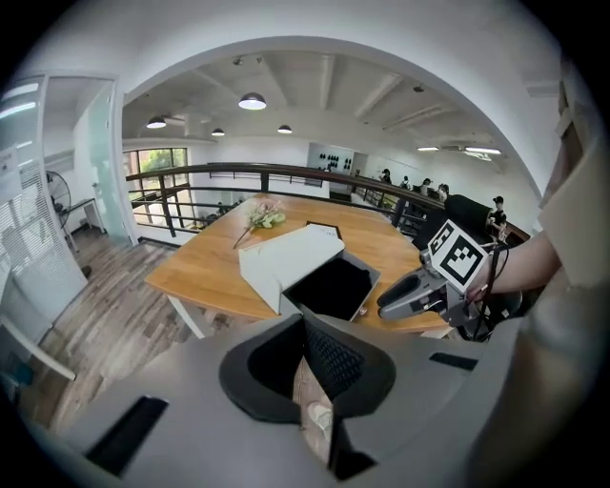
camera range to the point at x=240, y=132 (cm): 460.9
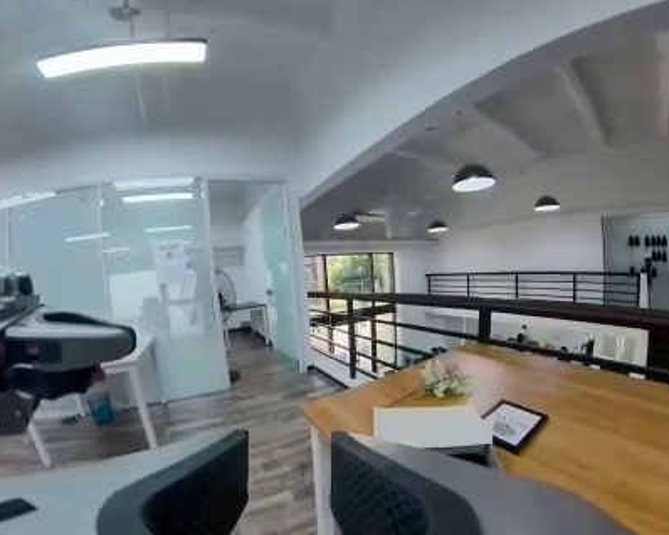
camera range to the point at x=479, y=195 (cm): 592.0
